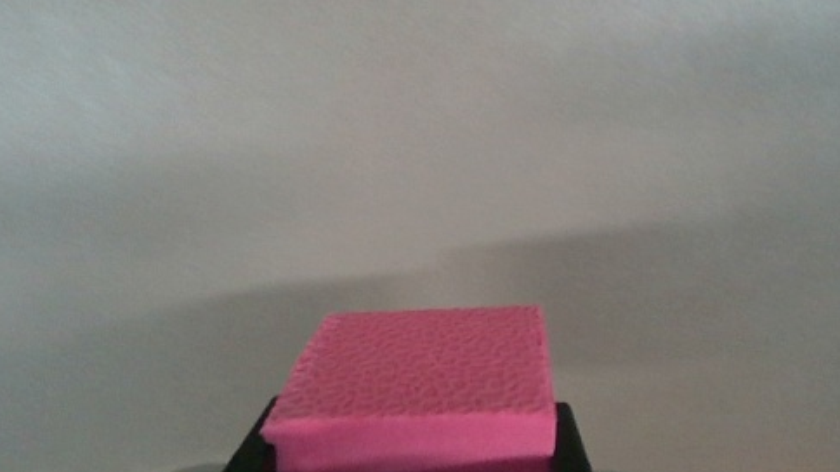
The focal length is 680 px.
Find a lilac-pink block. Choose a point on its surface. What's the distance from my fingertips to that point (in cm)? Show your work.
Where the fingertips would meet: pixel (419, 454), depth ≈ 16.4 cm
Lilac-pink block: pixel (412, 422), depth ≈ 13.0 cm
Forward = object depth - fingertip depth = 13.0 - 16.4 = -3.4 cm
Right of the fingertips ≈ 0.1 cm
Down from the fingertips ≈ -1.9 cm
Distance = sqrt(forward^2 + right^2 + down^2) = sqrt((-3.4)^2 + 0.1^2 + (-1.9)^2) = 3.9 cm
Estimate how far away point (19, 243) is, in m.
0.268
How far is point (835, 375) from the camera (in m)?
0.302
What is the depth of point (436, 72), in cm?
26.5
